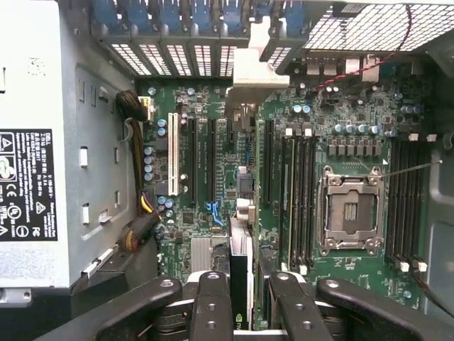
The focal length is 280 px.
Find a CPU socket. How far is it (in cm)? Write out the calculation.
Pixel: (350, 199)
Edge pixels: (350, 248), (351, 175)
Apparent span = √((351 − 350)² + (248 − 175)²) = 73 px
Actual span ≈ 8.2 cm
Depth = focal length × actual span / apparent span = 280 × 8.2 / 73 = 31.5 cm
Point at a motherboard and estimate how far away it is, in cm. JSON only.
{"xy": [330, 207], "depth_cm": 31.0}
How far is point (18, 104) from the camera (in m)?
0.153
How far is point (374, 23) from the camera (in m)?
0.209
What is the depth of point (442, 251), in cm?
29.8
